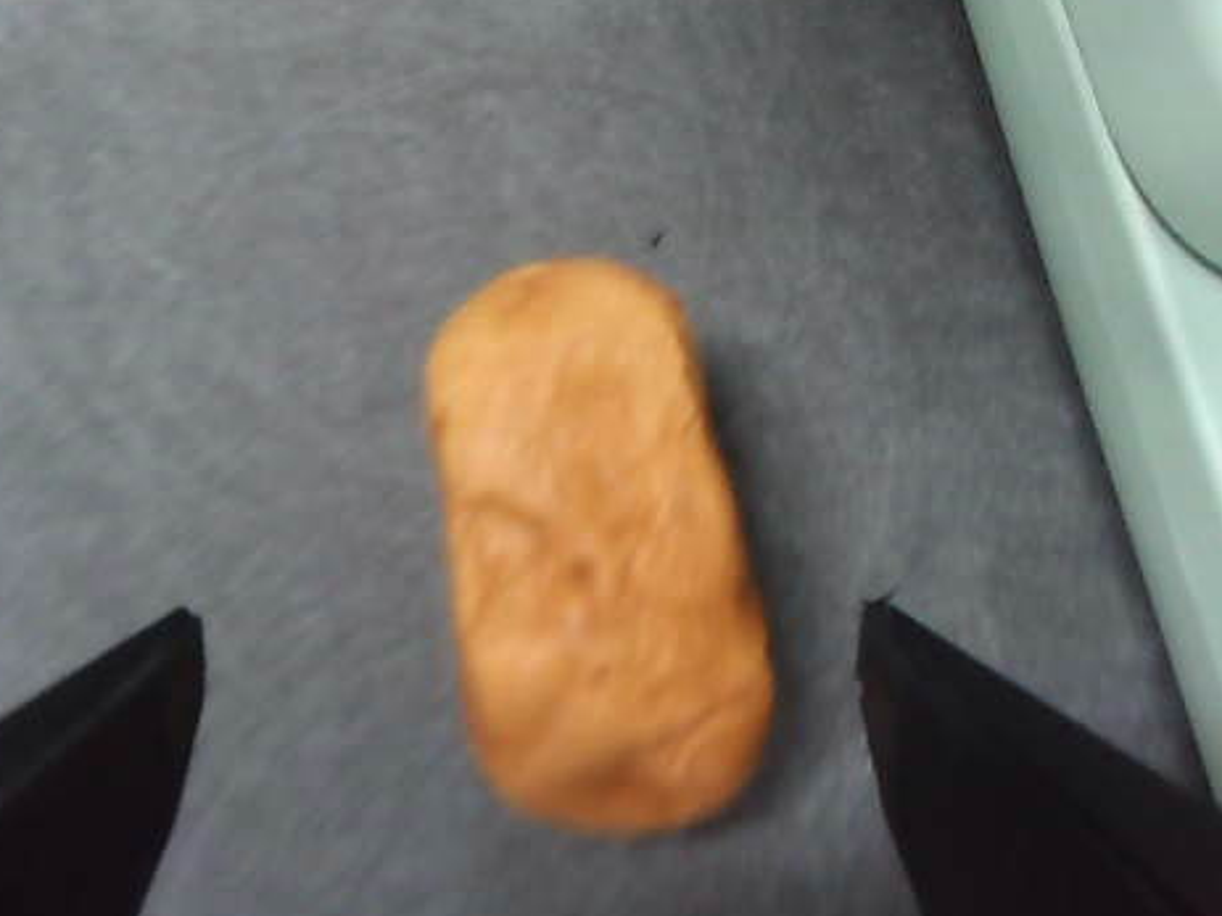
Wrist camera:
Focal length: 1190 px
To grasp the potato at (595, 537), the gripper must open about 47 mm.
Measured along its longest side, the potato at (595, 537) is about 93 mm.
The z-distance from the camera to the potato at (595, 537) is 185 mm.
